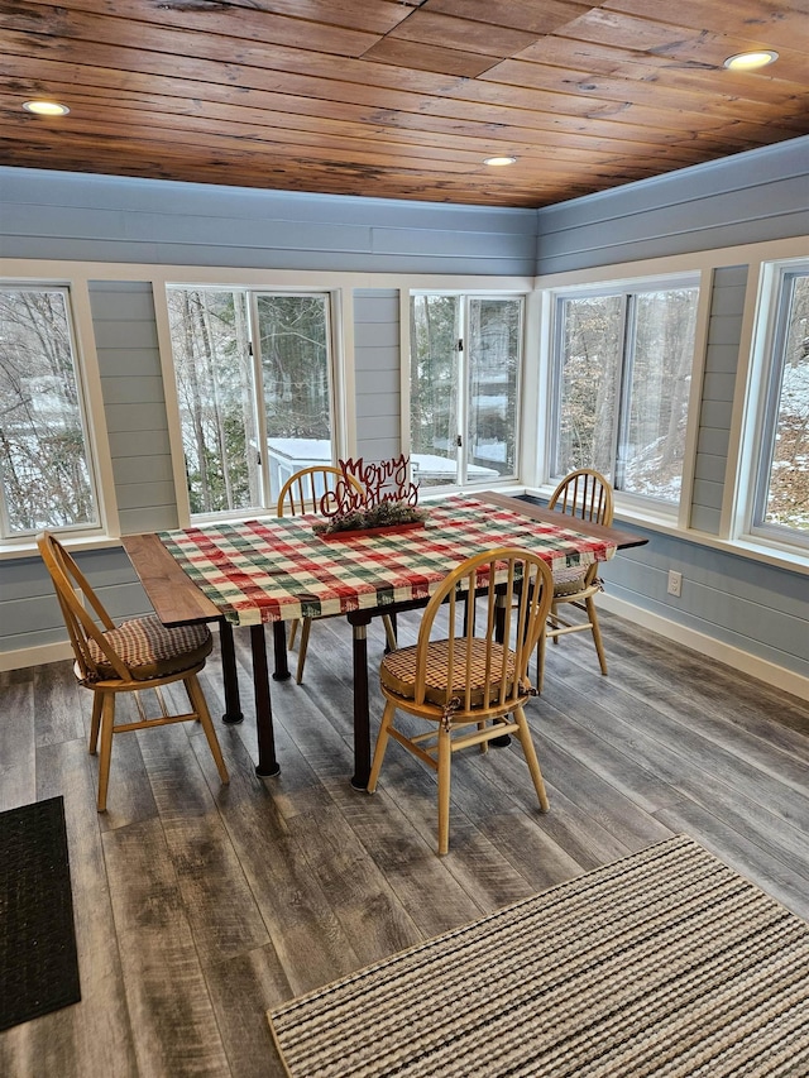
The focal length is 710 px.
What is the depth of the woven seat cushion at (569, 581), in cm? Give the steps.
Edge pixels: (553, 582), (583, 582)
True size ≈ 13.5 cm
Apparent size = 583 - 553 = 30 px
Depth = focal length · true size / apparent size = 710 · 13.5 / 30 = 319.5 cm
